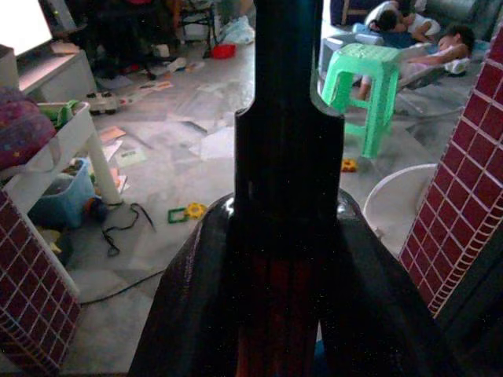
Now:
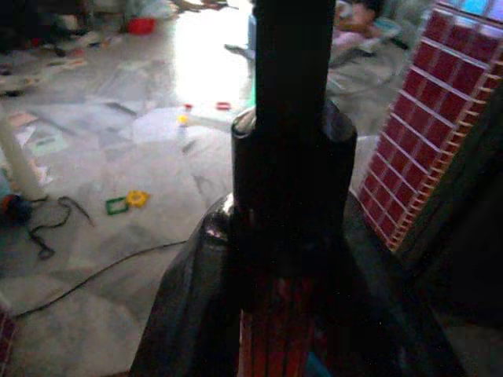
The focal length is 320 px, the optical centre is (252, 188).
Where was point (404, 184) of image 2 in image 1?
[461, 220]
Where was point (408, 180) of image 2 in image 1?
[466, 216]
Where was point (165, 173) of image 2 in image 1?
[225, 188]
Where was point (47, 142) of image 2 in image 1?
[130, 154]
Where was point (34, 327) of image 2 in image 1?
[95, 316]
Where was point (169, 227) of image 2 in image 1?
hidden
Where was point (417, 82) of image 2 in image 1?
[480, 108]
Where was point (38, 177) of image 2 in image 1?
[118, 184]
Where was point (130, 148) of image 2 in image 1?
[197, 163]
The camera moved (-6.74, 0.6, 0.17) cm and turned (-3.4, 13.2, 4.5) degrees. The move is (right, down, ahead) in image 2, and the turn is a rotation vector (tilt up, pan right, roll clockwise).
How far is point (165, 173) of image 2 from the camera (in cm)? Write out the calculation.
In image 1: (225, 188)
Lens distortion: small
Without the rotation = (225, 188) rotated by (3.4, -13.2, -4.5) degrees = (147, 174)
Parallax in x = 147 - 165 = -18 px
Pixels from centre = 147 - 252 = -105 px
Depth = (focal length · move right - pixels from centre · move ahead) / parallax = (320 · (-6.74) - (-105) · 0.17) / (-18) = (-2156.8 - (-17.85)) / (-18) = -2138.95 / (-18) = 118.8 cm
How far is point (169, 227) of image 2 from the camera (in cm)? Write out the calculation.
In image 1: hidden, so can't triangulate
Depth by eye ≈ 99.9 cm
